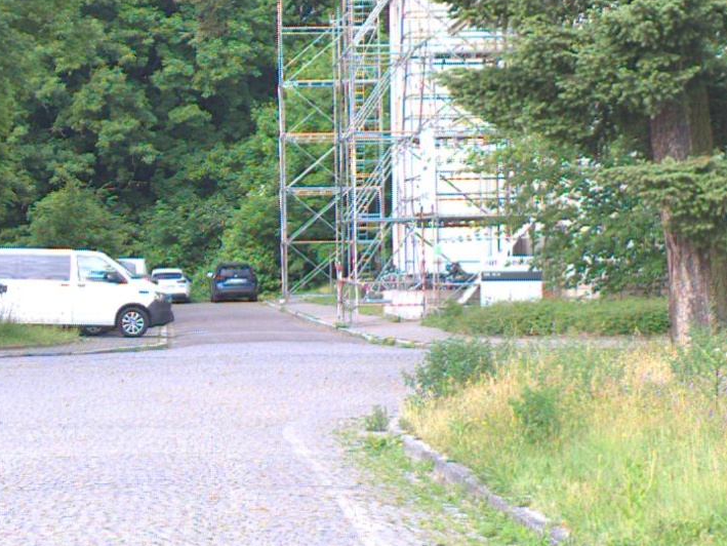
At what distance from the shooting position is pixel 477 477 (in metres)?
25.2

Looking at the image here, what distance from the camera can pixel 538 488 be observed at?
2222 centimetres

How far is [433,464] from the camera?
2642 centimetres

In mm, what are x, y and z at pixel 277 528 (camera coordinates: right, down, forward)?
(-479, 1420, 19687)

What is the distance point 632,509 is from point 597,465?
358 centimetres

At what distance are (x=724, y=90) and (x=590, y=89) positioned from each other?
2285mm

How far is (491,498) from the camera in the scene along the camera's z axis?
2293 cm

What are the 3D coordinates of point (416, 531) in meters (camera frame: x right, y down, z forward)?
(0.30, 1.45, 19.89)

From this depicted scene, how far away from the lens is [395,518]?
20.8m

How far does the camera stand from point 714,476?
18.5 m

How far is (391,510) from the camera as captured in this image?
21147 mm

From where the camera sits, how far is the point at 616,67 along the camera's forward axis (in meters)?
36.8

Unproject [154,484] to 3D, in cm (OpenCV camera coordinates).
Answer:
(-141, 141, 2361)

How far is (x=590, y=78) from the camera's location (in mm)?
38112
